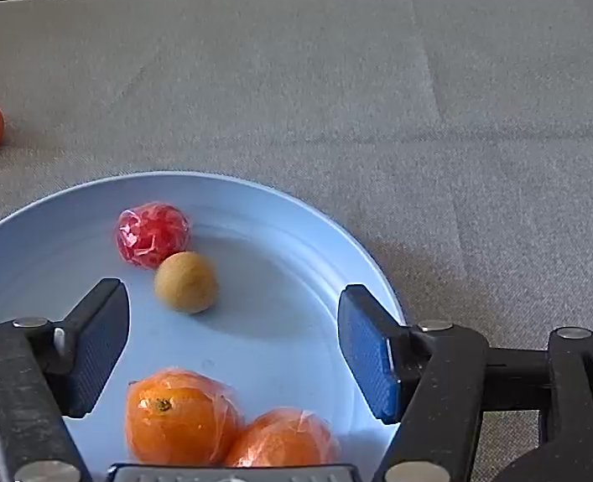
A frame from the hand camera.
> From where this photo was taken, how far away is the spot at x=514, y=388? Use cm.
Approx. 9.1 cm.
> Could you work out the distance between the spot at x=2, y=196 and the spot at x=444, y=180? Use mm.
Approx. 238 mm.
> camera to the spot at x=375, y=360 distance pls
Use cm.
Approx. 10.3 cm.
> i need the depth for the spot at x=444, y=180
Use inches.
Approx. 12.5 in.
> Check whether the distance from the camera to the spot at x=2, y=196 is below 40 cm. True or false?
True.
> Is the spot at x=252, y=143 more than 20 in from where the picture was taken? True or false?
False.
